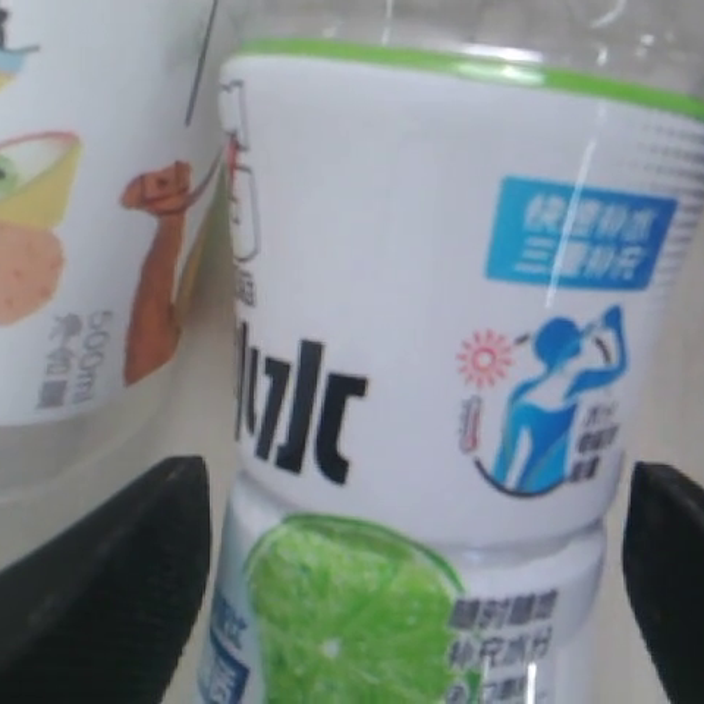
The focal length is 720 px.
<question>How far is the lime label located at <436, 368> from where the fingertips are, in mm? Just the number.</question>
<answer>48</answer>
